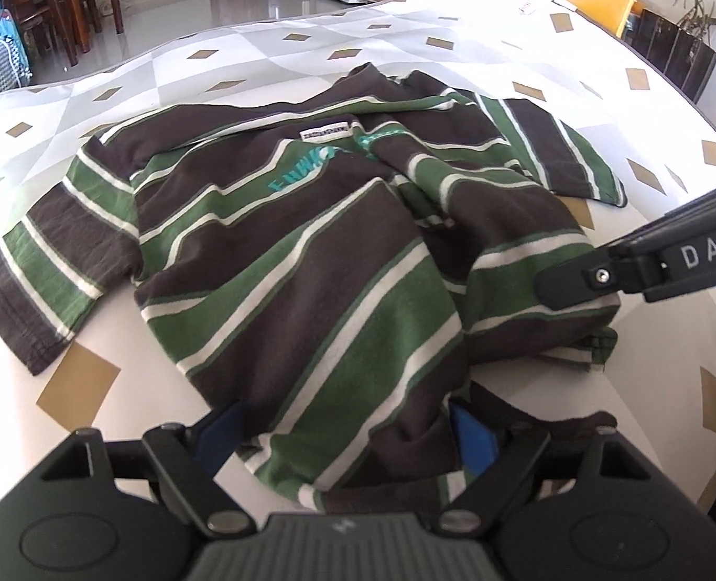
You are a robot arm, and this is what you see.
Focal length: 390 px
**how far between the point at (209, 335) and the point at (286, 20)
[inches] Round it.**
32

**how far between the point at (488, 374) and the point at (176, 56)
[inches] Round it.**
27

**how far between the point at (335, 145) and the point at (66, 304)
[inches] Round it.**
8

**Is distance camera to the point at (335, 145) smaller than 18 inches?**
yes

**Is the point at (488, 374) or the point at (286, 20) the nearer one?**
point at (488, 374)

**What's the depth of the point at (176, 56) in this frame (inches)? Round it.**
21

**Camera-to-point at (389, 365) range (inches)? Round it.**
6

